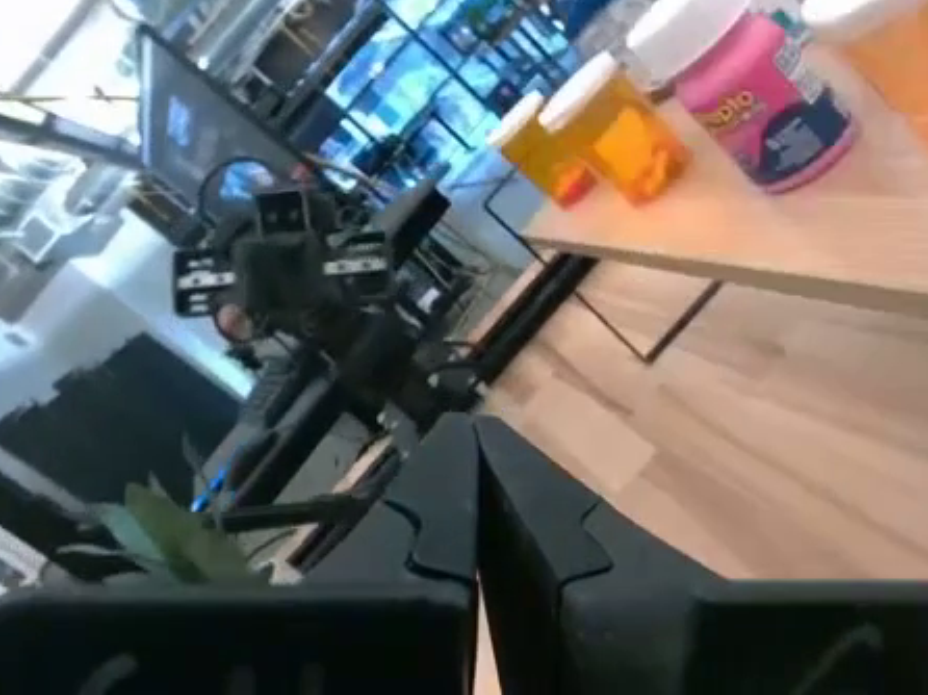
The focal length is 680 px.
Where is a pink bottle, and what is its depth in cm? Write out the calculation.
Position in the image: (702, 42)
Endpoints: (697, 120), (789, 39)
Apparent size = sqrt((789 - 697)**2 + (120 - 39)**2) = 123 px
Real size ~ 3.9 cm
Depth = focal length * real size / apparent size = 680 * 3.9 / 123 = 21.6 cm
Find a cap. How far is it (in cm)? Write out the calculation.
Position in the image: (596, 71)
Endpoints: (544, 125), (610, 59)
Apparent size = sqrt((610 - 544)**2 + (125 - 59)**2) = 93 px
Real size ~ 4.5 cm
Depth = focal length * real size / apparent size = 680 * 4.5 / 93 = 32.9 cm
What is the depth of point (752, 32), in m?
0.223
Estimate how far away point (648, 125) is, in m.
0.329
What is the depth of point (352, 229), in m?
0.568
